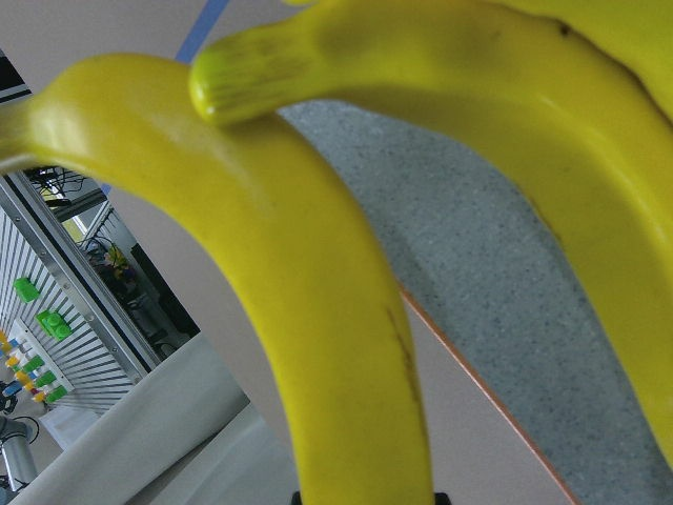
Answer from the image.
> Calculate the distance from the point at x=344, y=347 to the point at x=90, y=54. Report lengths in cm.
36.3 centimeters.
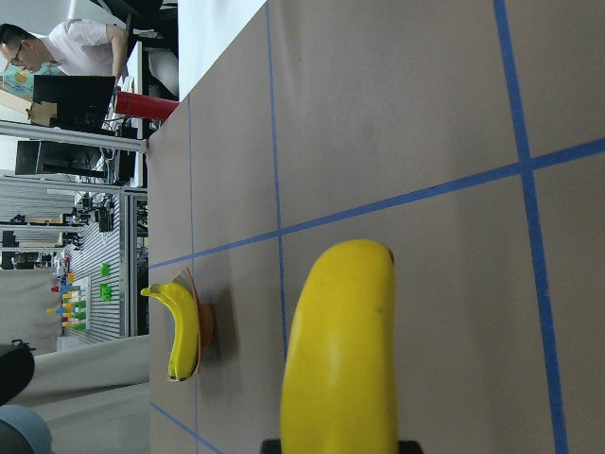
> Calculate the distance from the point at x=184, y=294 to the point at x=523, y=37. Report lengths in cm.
70.9 centimeters.
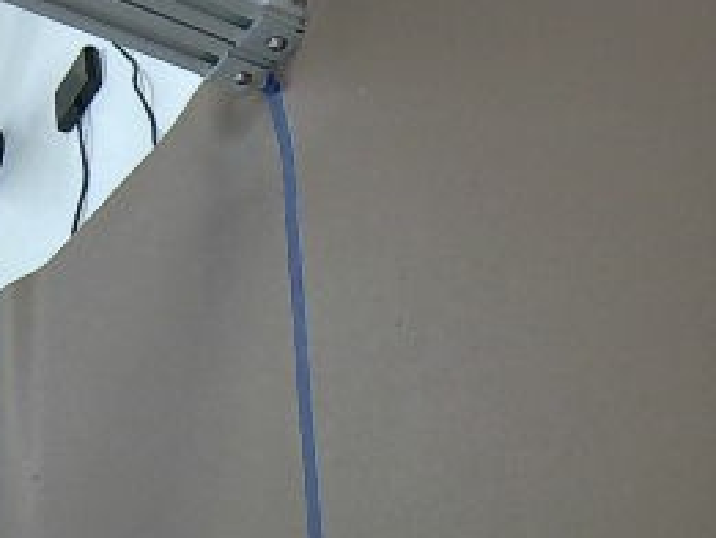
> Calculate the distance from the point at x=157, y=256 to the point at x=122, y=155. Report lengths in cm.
37.8 centimeters.
